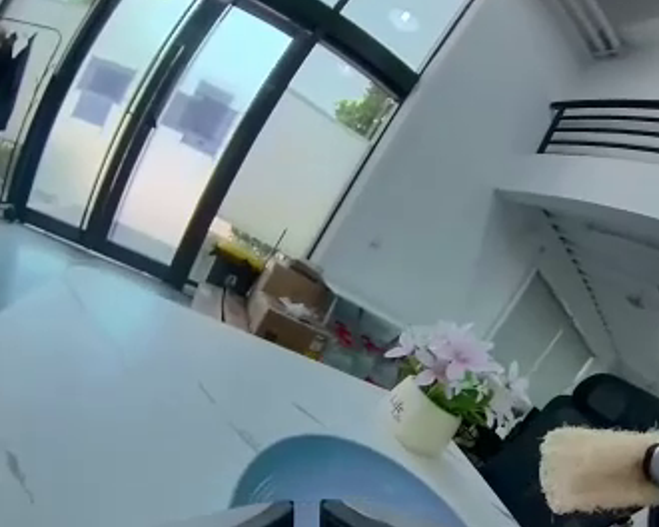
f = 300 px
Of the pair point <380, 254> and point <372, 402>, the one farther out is point <380, 254>.
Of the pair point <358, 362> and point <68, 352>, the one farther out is point <358, 362>.
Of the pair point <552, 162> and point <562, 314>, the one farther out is point <562, 314>.
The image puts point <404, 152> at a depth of 2.54 m.
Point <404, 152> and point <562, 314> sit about 3.30 m from each other.
